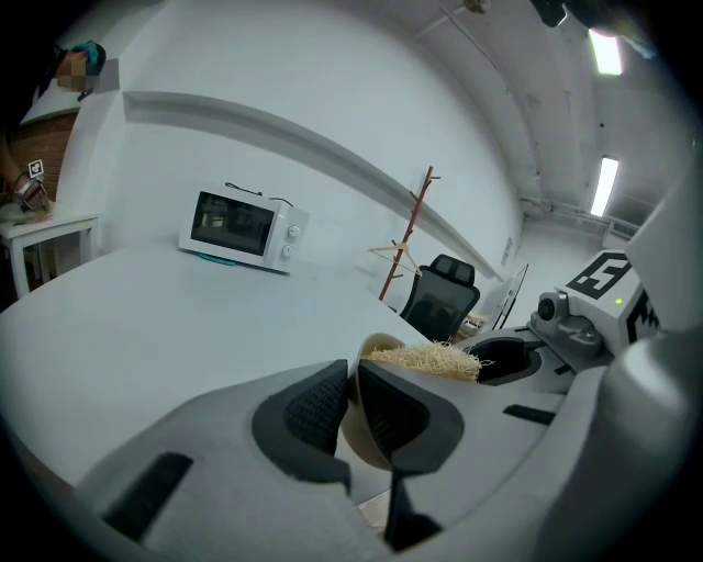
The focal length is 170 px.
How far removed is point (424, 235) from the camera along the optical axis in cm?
150.0

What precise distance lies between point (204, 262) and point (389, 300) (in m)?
1.45

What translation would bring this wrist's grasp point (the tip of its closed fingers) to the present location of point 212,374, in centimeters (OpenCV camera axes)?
(-18.4, 6.5, 4.6)

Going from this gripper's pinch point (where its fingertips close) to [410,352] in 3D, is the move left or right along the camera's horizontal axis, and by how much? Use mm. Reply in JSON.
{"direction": "right", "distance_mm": 37}

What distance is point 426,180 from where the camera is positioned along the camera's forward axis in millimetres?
1054

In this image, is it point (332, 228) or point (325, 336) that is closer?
point (325, 336)

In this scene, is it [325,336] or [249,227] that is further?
[249,227]

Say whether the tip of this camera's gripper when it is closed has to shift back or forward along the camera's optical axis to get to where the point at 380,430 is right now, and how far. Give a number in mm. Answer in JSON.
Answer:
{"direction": "back", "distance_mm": 33}

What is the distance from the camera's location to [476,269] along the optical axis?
2206mm

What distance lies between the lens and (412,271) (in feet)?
4.94

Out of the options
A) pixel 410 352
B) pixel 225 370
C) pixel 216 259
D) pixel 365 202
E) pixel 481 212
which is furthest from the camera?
pixel 481 212

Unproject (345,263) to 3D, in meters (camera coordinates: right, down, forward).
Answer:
(-0.051, -0.131, 1.264)

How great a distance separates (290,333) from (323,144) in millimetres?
1062

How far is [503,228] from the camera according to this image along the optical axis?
2121 millimetres

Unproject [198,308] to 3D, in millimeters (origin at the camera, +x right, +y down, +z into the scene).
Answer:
(-292, 53, 246)

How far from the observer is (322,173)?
3.114ft

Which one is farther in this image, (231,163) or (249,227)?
(231,163)

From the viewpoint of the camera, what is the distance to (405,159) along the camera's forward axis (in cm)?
101.1

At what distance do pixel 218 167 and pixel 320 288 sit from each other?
92.0 cm

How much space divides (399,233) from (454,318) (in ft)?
2.70

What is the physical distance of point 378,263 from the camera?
140.2cm

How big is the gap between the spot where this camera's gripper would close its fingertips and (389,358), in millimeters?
26

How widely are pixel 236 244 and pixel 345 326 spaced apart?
0.45m

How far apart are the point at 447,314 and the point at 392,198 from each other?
3.253 ft

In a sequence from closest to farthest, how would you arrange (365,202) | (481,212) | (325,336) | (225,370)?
(225,370) < (325,336) < (365,202) < (481,212)

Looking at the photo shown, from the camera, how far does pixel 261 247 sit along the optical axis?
0.53m

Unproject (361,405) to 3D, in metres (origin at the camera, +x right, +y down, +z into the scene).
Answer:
(0.006, 0.082, 0.093)
